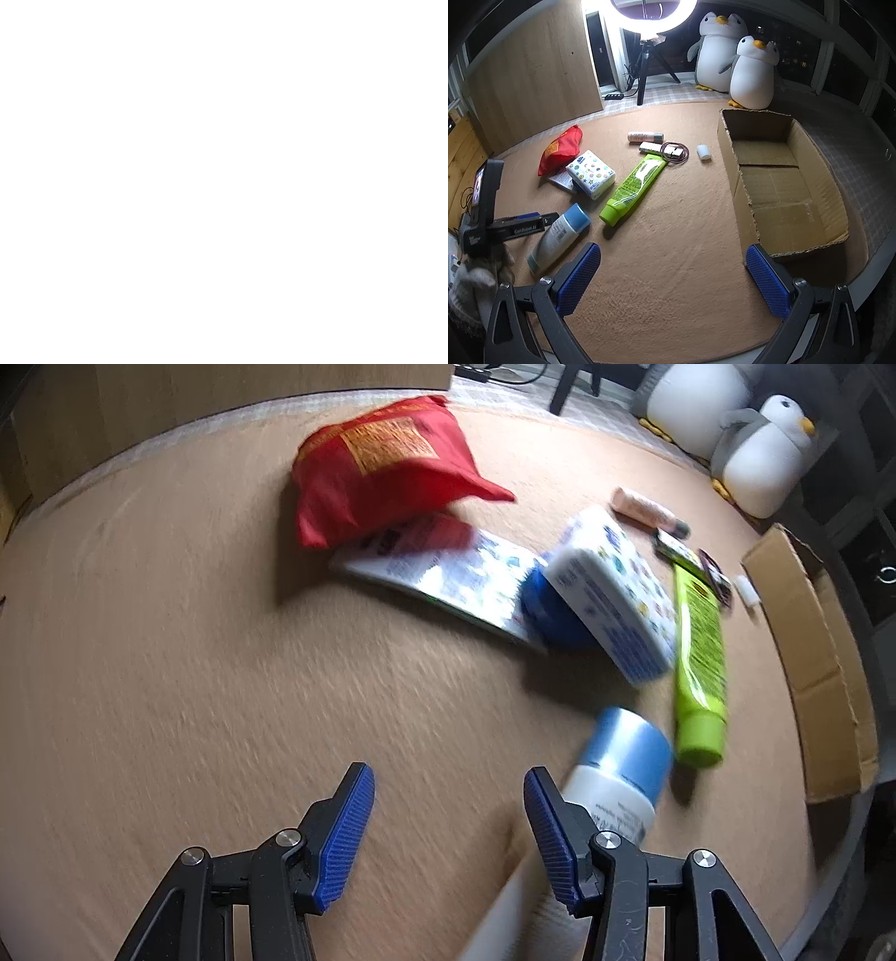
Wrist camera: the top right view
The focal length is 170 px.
* **camera distance difference the tripod at x=644, y=70 vs the open cardboard box at x=779, y=179:** 119 mm.
* **camera distance difference the small white cap at x=703, y=152 vs the bottle at x=559, y=232:** 89 mm.
* **camera distance difference the spot at x=650, y=181 vs the spot at x=651, y=293:** 81 mm.
* **camera distance difference the spot at x=564, y=184 vs the spot at x=802, y=188:** 38 mm.
